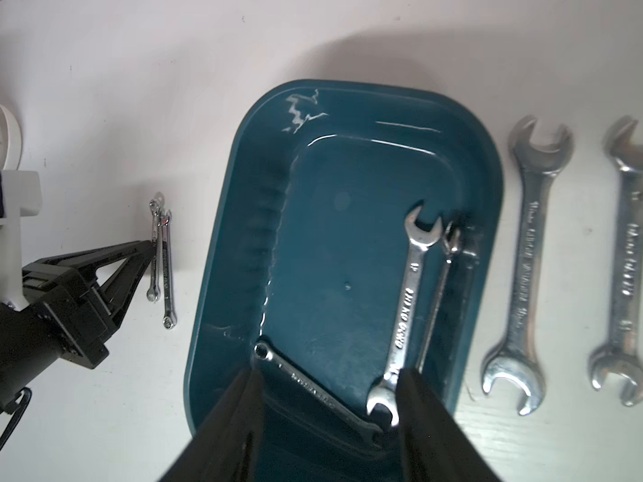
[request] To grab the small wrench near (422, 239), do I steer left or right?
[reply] right
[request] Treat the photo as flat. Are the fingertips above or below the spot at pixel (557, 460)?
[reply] above
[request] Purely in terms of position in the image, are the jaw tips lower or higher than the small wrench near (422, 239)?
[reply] lower
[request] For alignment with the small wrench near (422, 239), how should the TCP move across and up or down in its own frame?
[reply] right: 0.069 m, then down: 0.026 m
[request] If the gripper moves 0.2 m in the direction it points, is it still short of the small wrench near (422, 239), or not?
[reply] no
